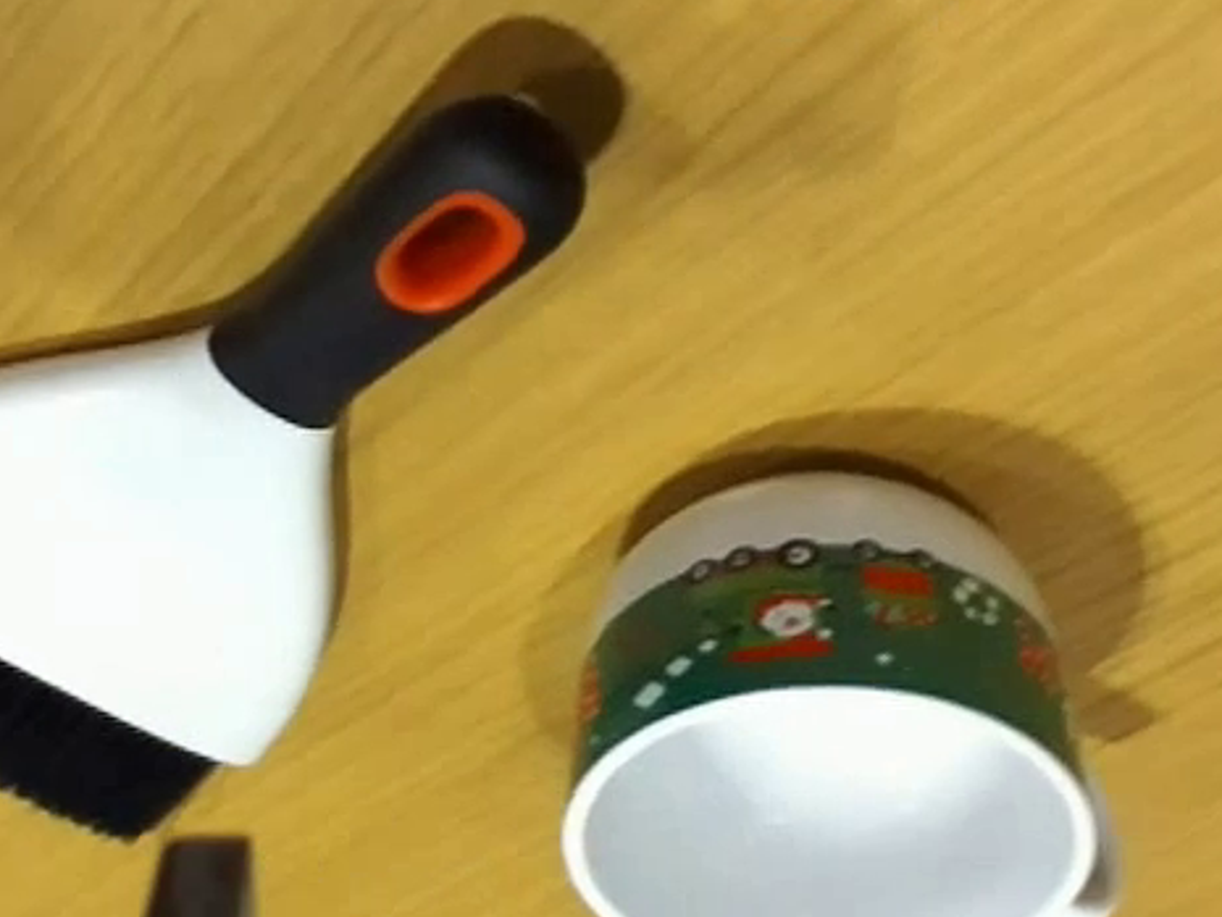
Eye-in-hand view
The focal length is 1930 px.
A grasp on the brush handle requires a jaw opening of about 34 mm.
